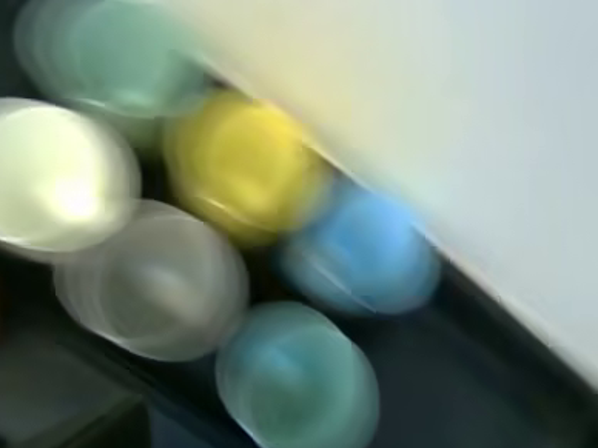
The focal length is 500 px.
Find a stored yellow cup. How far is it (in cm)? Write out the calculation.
Location: (247, 168)
Edge pixels: (201, 111), (287, 231)
Span in the image = sqrt((287 - 201)**2 + (231 - 111)**2) = 148 px
Actual span ~ 8.6 cm
Distance = focal length * actual span / span in the image = 500 * 8.6 / 148 = 29.1 cm
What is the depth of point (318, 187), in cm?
31.4
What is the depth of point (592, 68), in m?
0.21
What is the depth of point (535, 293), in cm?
34.6
